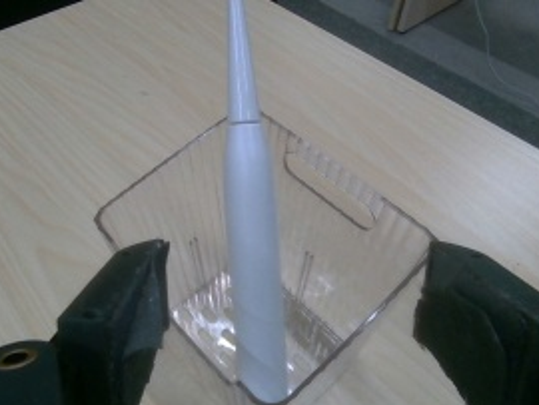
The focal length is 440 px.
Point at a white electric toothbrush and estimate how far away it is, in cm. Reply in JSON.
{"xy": [252, 248], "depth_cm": 19.6}
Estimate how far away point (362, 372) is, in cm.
25.1
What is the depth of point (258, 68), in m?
0.41
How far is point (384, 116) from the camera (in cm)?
37.6
